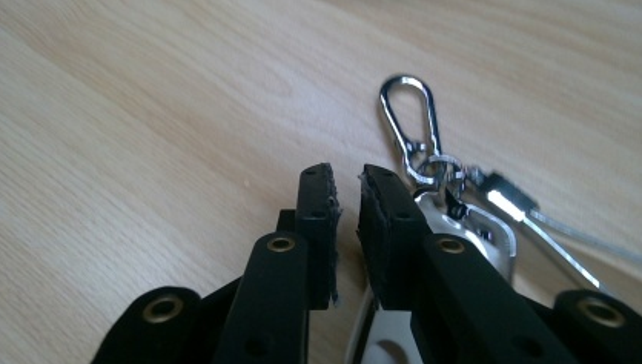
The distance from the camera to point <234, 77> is 14 cm.
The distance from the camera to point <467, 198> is 12 cm.
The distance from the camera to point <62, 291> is 11 cm.
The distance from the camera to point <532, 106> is 13 cm.
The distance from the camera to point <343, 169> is 12 cm.
